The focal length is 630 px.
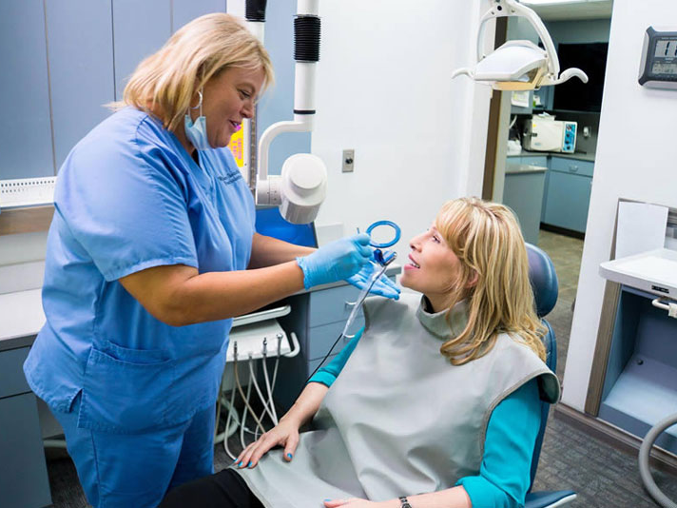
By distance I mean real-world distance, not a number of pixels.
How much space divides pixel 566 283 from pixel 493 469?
3.46 metres

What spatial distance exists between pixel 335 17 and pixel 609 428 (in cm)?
195

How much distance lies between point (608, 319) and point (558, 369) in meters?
0.76

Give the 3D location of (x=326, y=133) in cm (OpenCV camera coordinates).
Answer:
(-5, -50, 262)

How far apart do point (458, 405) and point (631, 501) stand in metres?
1.28

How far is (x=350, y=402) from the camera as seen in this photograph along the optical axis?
1341 mm

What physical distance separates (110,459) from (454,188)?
231cm

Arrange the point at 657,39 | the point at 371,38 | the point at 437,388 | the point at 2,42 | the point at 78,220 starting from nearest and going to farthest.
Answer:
the point at 78,220 → the point at 437,388 → the point at 2,42 → the point at 657,39 → the point at 371,38

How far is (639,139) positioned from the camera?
7.36ft

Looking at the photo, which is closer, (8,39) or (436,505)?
(436,505)

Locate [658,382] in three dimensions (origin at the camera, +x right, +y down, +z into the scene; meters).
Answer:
(1.21, 0.49, 2.39)

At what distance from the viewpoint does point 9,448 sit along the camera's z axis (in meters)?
1.76

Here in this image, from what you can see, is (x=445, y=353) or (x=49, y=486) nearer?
(x=445, y=353)

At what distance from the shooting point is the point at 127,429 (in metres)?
1.25

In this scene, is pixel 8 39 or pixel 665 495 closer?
pixel 8 39

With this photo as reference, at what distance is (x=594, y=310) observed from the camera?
8.14 feet

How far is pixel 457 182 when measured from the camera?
316 centimetres

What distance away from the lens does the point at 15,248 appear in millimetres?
2020

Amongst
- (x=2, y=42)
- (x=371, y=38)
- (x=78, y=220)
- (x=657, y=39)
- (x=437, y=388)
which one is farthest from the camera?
(x=371, y=38)

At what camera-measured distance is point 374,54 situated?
8.82 feet

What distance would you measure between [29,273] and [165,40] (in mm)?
895

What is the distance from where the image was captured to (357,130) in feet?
8.91

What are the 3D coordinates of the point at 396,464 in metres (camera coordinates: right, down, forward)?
(0.11, 0.42, 1.24)
